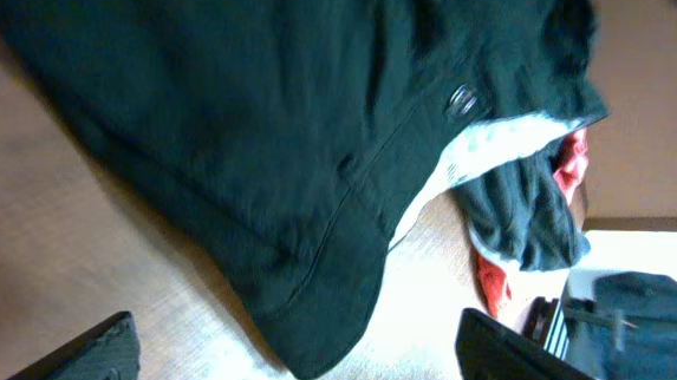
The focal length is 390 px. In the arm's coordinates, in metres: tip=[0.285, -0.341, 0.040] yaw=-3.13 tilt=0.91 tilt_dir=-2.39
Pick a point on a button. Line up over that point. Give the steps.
Button: at (462, 100)
Going straight down, the gripper lands at: (191, 302)
Offset right in the image: about 0.172 m
Offset up in the image: about 0.111 m
Image right, in the arm's axes = (cos(yaw), sin(yaw)) = (cos(-3.13), sin(-3.13)) = (-1.000, -0.012)
Image up, in the arm's axes = (-sin(yaw), cos(yaw)) = (0.012, -1.000)
Move = offset right * image right + offset up * image up = 0.172 * (-1.000, -0.012) + 0.111 * (0.012, -1.000) = (-0.171, -0.113) m
Target = tip + move = (0.285, -0.341) + (-0.171, -0.113) = (0.114, -0.454) m
Distance to move = sqrt((-0.171)^2 + (-0.113)^2) = 0.205 m
Already lined up (within 0.02 m)? 0.205 >= 0.02, so no
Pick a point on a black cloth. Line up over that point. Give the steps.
Black cloth: at (253, 95)
Going straight down, the gripper lands at: (191, 302)
Offset right in the image: about 0.018 m
Offset up in the image: about 0.077 m
Image right, in the arm's axes = (cos(yaw), sin(yaw)) = (cos(-3.13), sin(-3.13)) = (-1.000, -0.012)
Image up, in the arm's axes = (-sin(yaw), cos(yaw)) = (0.012, -1.000)
Move = offset right * image right + offset up * image up = 0.018 * (-1.000, -0.012) + 0.077 * (0.012, -1.000) = (-0.017, -0.077) m
Target = tip + move = (0.285, -0.341) + (-0.017, -0.077) = (0.268, -0.418) m
Distance to move = sqrt((-0.017)^2 + (-0.077)^2) = 0.079 m
Already lined up (within 0.02 m)? 0.079 >= 0.02, so no
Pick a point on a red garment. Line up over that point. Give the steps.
Red garment: at (573, 161)
Going straight down, the gripper lands at: (191, 302)
Offset right in the image: about 0.422 m
Offset up in the image: about 0.105 m
Image right, in the arm's axes = (cos(yaw), sin(yaw)) = (cos(-3.13), sin(-3.13)) = (-1.000, -0.012)
Image up, in the arm's axes = (-sin(yaw), cos(yaw)) = (0.012, -1.000)
Move = offset right * image right + offset up * image up = 0.422 * (-1.000, -0.012) + 0.105 * (0.012, -1.000) = (-0.421, -0.110) m
Target = tip + move = (0.285, -0.341) + (-0.421, -0.110) = (-0.136, -0.451) m
Distance to move = sqrt((-0.421)^2 + (-0.110)^2) = 0.435 m
Already lined up (within 0.02 m)? 0.435 >= 0.02, so no
